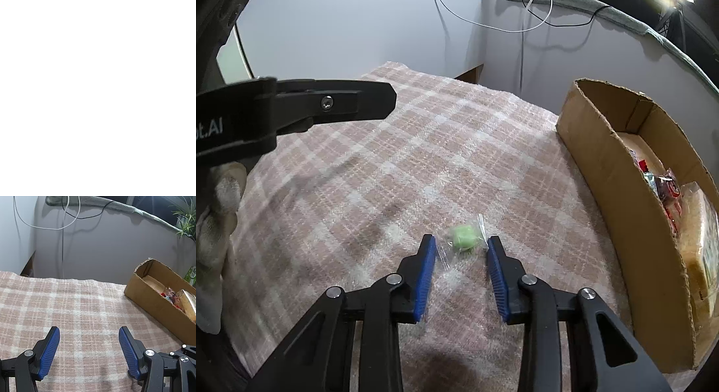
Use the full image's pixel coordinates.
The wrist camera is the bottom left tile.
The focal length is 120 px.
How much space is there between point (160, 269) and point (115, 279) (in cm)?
45.4

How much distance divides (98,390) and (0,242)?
0.386 meters

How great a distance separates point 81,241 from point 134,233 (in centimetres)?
28.9

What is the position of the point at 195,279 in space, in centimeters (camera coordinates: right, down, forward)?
(76.5, -11.8, 74.9)

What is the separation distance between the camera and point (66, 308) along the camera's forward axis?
0.216 m

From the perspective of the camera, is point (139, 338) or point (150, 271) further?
point (150, 271)

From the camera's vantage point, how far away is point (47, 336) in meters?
0.094

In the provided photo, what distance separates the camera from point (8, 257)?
0.303m

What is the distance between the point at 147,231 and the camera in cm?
58.6

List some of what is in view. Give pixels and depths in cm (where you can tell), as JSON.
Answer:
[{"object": "potted plant", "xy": [187, 216]}, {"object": "box", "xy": [152, 301], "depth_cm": 23.4}, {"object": "green carton", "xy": [195, 273], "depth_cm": 74.9}]

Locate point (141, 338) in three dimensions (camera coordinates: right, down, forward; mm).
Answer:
(80, 81, 209)

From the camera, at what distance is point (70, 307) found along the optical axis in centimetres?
22.0

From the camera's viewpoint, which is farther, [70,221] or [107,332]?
[70,221]

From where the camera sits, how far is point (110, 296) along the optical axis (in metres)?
0.267

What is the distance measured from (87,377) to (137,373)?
106 millimetres

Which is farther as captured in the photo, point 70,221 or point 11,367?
point 70,221

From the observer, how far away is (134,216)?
523mm

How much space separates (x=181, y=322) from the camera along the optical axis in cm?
20.4
